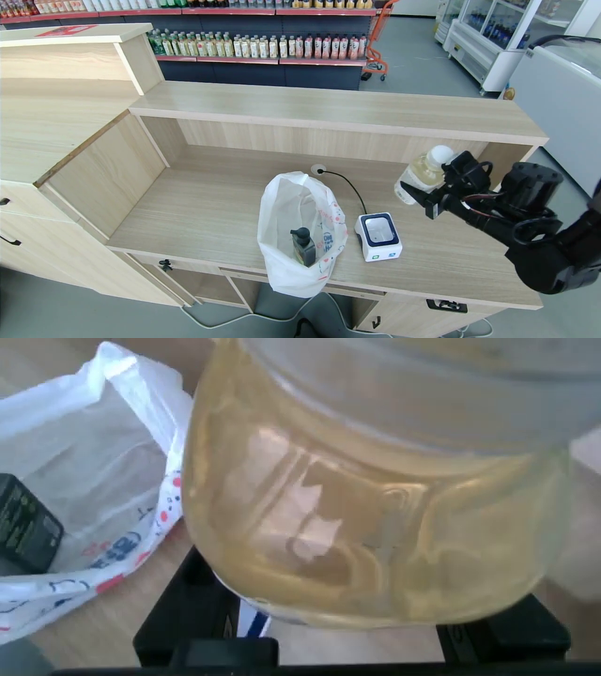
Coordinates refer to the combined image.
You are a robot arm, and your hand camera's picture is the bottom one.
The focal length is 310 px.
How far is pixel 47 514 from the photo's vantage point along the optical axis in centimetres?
31.1

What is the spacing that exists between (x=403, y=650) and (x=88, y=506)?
1.339ft

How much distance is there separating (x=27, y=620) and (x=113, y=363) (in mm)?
253

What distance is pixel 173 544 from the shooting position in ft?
1.204

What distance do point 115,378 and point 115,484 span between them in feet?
0.436

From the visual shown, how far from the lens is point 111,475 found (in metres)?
0.374

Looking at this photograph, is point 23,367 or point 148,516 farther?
point 23,367

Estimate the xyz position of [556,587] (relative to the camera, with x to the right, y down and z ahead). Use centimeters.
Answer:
(37.6, 12.0, 44.6)

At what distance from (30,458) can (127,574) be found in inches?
7.71

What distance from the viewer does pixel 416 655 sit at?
14.28 inches

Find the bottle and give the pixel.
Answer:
[375,497]

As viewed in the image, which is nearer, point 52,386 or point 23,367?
point 52,386

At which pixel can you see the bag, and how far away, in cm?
(84,460), 38.4 cm

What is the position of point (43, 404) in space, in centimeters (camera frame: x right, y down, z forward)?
(-30.6, -12.1, 36.2)

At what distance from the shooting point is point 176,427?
0.320 meters

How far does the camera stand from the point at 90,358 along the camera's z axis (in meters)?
0.504

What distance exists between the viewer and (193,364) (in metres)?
0.560

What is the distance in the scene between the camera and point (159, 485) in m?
0.396
